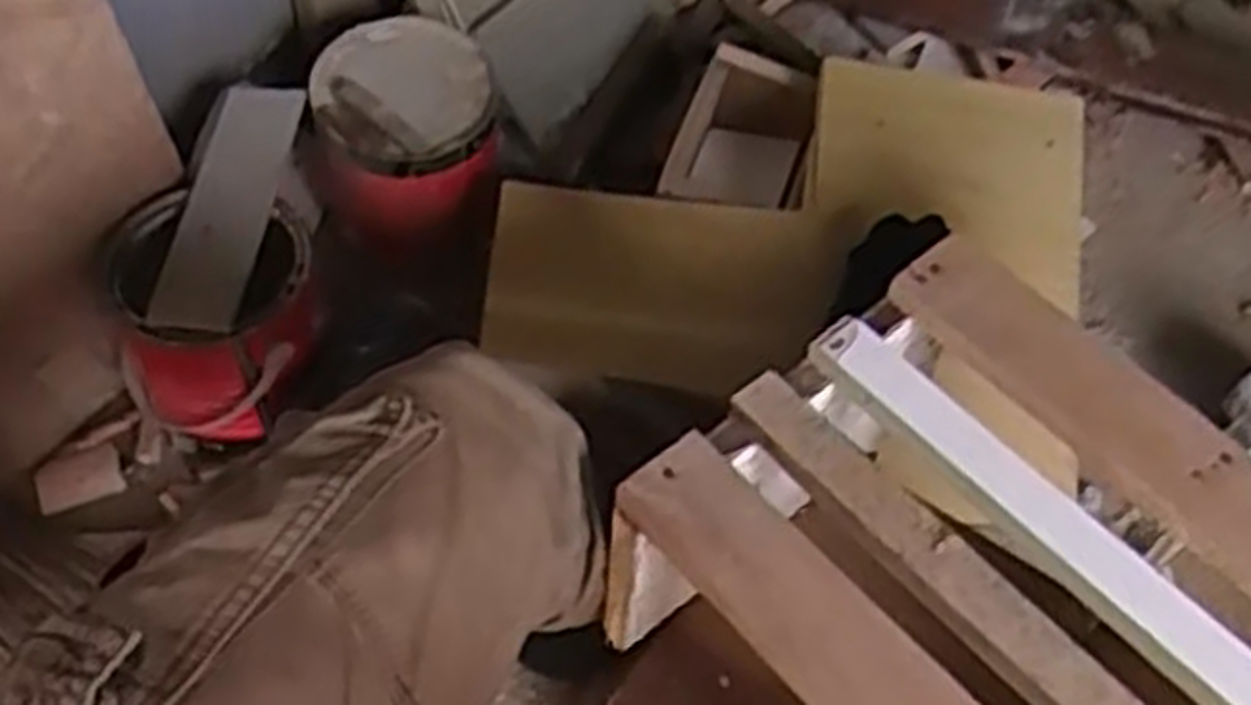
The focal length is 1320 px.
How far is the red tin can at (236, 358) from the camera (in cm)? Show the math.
Edges: (183, 187), (184, 433)
Physical size ≈ 18.6 cm
Size in the image = sqrt((184 - 183)^2 + (433 - 187)^2) = 246 px
Depth = focal length * physical size / size in the image = 1320 * 18.6 / 246 = 99.8 cm
